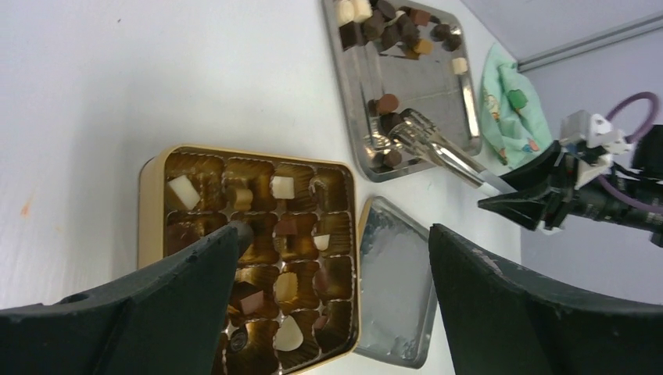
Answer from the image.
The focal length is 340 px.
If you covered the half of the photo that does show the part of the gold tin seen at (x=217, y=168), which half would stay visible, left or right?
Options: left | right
right
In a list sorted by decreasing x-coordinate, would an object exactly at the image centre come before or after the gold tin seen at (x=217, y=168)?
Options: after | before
before
